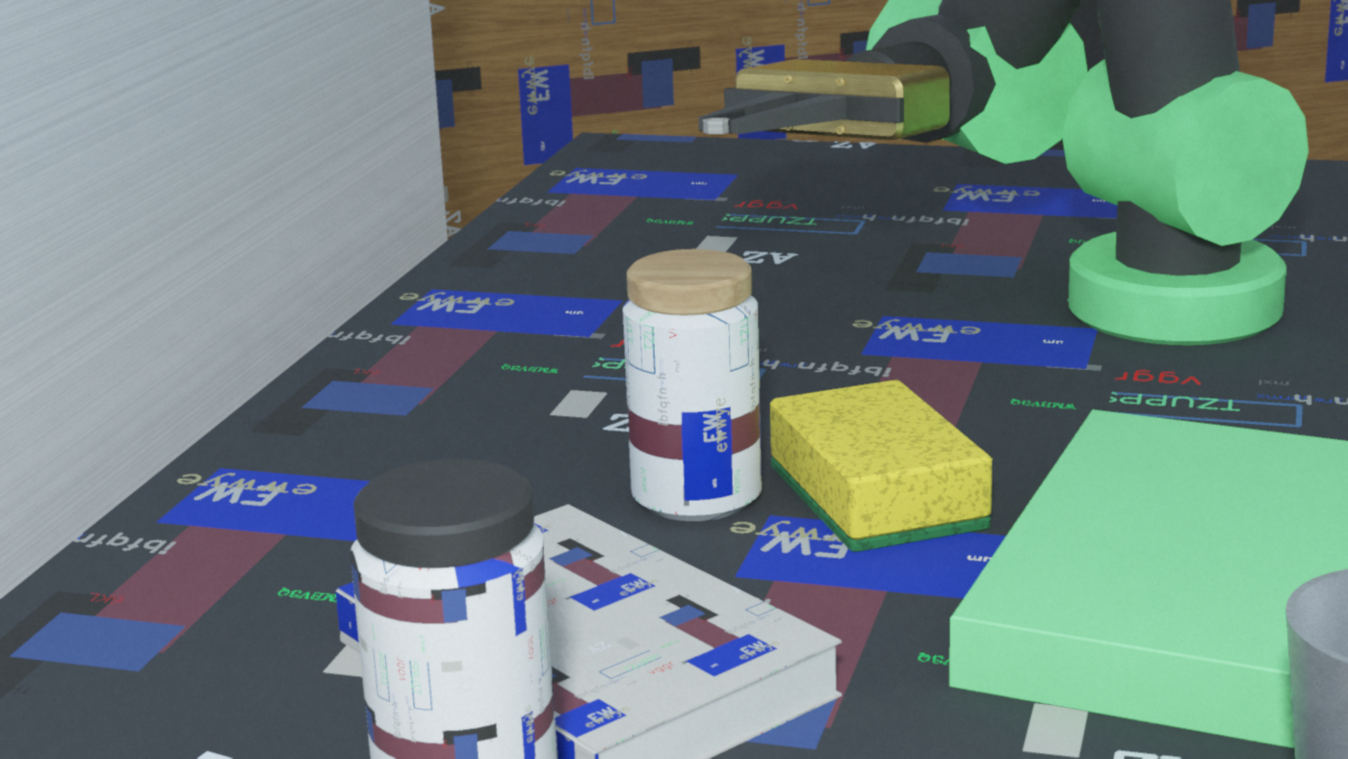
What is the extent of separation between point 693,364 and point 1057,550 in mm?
195

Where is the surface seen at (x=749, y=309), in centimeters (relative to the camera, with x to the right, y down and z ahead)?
(3.6, -3.3, 101.4)

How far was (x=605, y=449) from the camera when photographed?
1.126 meters

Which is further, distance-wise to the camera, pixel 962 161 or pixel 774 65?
pixel 962 161

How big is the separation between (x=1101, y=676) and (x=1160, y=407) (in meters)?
0.336

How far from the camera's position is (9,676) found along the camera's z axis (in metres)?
0.915

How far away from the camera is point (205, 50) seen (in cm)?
140.7

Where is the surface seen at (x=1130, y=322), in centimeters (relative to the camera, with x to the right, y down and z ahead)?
(26.7, -3.4, 124.4)

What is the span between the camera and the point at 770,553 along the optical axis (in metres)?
1.002

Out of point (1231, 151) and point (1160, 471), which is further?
point (1231, 151)

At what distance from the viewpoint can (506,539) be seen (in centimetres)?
69.8

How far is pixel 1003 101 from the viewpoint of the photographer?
1.289 m

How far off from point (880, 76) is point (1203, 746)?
0.465 metres

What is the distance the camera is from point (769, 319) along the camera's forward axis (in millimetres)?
1309

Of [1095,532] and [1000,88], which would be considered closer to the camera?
[1095,532]

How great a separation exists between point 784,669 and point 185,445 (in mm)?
679

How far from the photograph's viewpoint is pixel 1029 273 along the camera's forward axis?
1374mm
